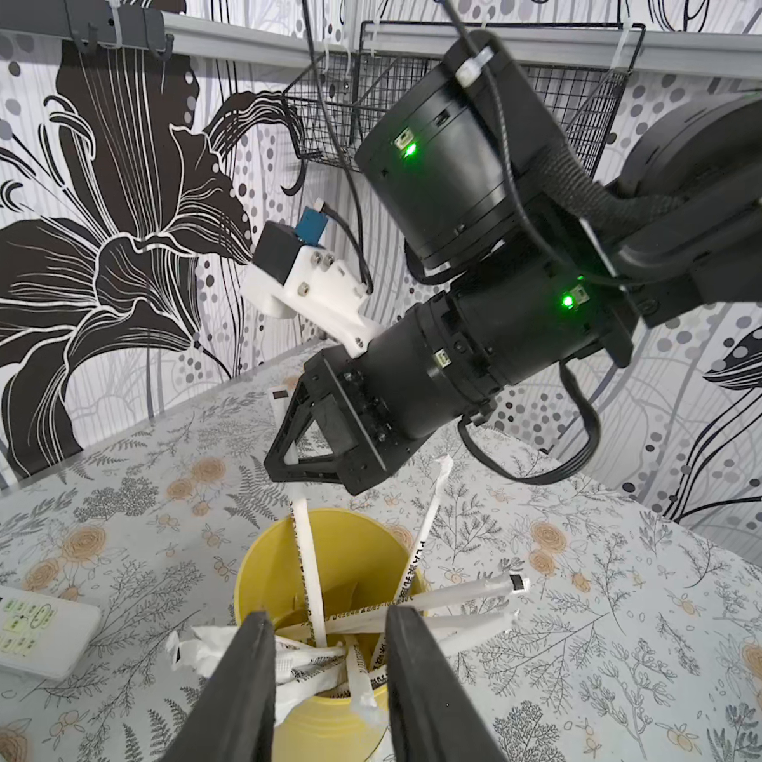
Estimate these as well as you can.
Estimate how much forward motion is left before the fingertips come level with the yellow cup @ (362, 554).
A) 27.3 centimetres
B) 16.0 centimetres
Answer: B
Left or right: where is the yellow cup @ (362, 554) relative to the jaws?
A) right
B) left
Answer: A
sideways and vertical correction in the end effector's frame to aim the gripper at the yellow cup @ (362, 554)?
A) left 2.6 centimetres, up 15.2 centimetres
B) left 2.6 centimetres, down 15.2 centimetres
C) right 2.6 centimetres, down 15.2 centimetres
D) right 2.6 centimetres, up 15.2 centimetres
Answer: C
